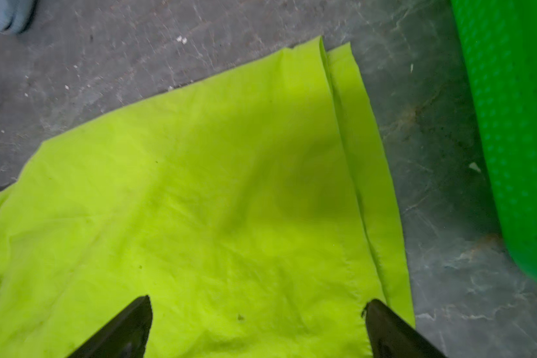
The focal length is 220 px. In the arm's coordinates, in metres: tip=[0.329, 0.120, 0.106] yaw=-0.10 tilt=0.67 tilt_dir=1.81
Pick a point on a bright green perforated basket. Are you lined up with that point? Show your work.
Bright green perforated basket: pixel (505, 21)
Going straight down, the gripper lands at: (283, 267)
Error right in the picture ≈ 0.122 m
Error up in the picture ≈ 0.125 m
Picture right, in the arm's axes = (cos(yaw), sin(yaw)) = (cos(-0.10), sin(-0.10)) = (0.995, -0.100)
Picture up, in the arm's axes = (-sin(yaw), cos(yaw)) = (0.100, 0.995)
Move = error right × picture right + error up × picture up = 0.122 × (0.995, -0.100) + 0.125 × (0.100, 0.995) = (0.134, 0.112) m
Target = tip + move = (0.329, 0.120) + (0.134, 0.112) = (0.463, 0.232) m
Distance to move = √(0.134² + 0.112²) = 0.175 m
Lined up (within 0.02 m)? 0.175 ≥ 0.02, so no
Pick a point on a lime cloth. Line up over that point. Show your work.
Lime cloth: pixel (215, 200)
Going straight down, the gripper lands at: (283, 267)
Error right in the picture ≈ -0.057 m
Error up in the picture ≈ 0.052 m
Picture right, in the arm's axes = (cos(yaw), sin(yaw)) = (cos(-0.10), sin(-0.10)) = (0.995, -0.100)
Picture up, in the arm's axes = (-sin(yaw), cos(yaw)) = (0.100, 0.995)
Move = error right × picture right + error up × picture up = -0.057 × (0.995, -0.100) + 0.052 × (0.100, 0.995) = (-0.052, 0.057) m
Target = tip + move = (0.329, 0.120) + (-0.052, 0.057) = (0.277, 0.177) m
Distance to move = √((-0.052)² + 0.057²) = 0.077 m
Lined up before the move (within 0.02 m)? 0.077 ≥ 0.02, so no
